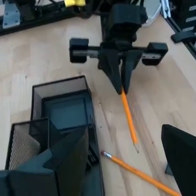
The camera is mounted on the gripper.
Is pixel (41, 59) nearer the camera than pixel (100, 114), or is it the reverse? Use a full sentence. Between pixel (100, 114) and pixel (41, 59), the nearer to the camera turns out to be pixel (100, 114).
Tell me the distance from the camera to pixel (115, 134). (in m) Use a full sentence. Pixel (115, 134) appears at a camera distance of 0.318 m.
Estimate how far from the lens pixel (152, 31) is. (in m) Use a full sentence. The camera depth at pixel (152, 31) is 0.449 m.
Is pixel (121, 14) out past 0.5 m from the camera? No.
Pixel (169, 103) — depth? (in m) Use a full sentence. Pixel (169, 103) lies at roughly 0.333 m from the camera.
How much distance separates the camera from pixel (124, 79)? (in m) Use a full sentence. The depth of pixel (124, 79) is 0.300 m.
